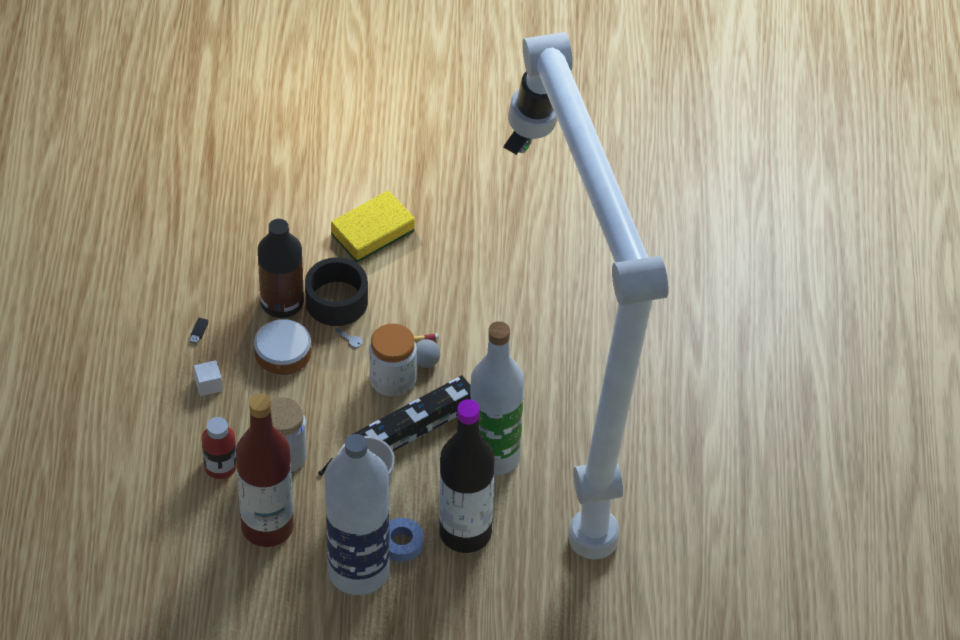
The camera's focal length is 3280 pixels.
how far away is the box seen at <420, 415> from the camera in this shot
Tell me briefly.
That's 4.80 m.

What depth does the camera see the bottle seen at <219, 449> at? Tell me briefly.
Somewhere near 4.73 m.

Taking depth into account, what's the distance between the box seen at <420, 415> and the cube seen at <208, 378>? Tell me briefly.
Approximately 0.32 m.

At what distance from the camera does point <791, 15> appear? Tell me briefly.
It's roughly 5.36 m from the lens.

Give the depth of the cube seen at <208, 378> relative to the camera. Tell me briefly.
4.85 m, roughly.

